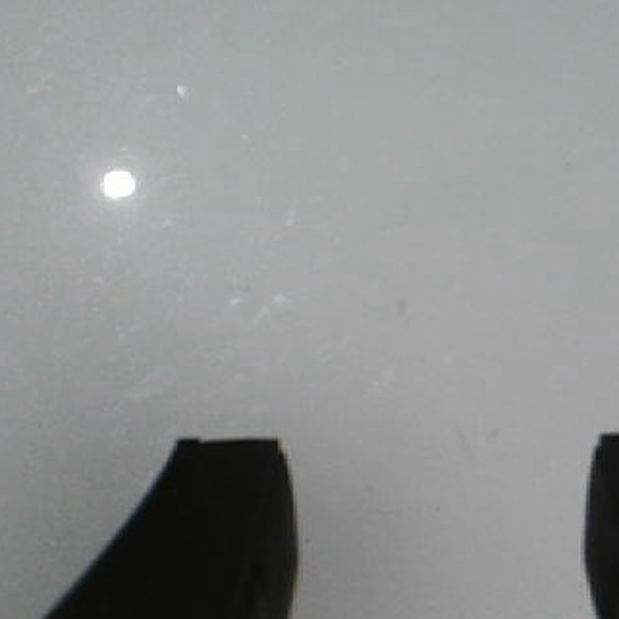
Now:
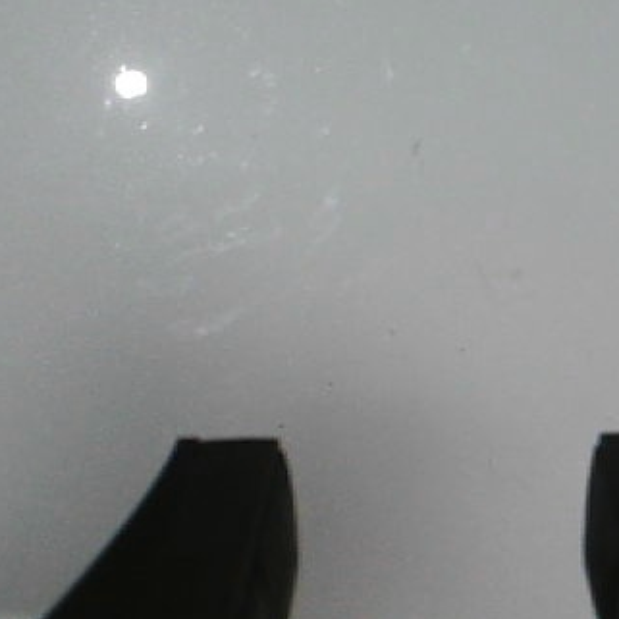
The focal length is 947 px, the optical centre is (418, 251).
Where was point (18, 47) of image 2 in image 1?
[32, 191]
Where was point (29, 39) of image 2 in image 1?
[43, 183]
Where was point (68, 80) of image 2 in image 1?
[79, 223]
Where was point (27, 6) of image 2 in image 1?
[42, 152]
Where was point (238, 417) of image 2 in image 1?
hidden
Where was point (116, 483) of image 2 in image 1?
out of view
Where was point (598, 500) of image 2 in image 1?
on the gripper
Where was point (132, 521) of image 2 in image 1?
on the gripper
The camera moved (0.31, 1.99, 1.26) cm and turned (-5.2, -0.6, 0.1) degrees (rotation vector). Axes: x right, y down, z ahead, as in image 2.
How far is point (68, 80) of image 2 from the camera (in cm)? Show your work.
Same point in image 1: (79, 223)
Lens distortion: small
Corrected for the turn = (79, 223) rotated by (5.2, 0.6, -0.1) degrees = (88, 137)
Parallax in y = 137 - 80 = 57 px
Pixels from centre = 137 - 251 = -114 px
Depth = (focal length × move down - pixels from centre × move ahead) / parallax = (947 × 1.99 - (-114) × 1.26) / 57 = (1884.53 - (-143.64)) / 57 = 2028.17 / 57 = 35.6 cm
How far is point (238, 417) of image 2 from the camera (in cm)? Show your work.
Same point in image 1: hidden, so can't triangulate
Depth ≈ 32.1 cm
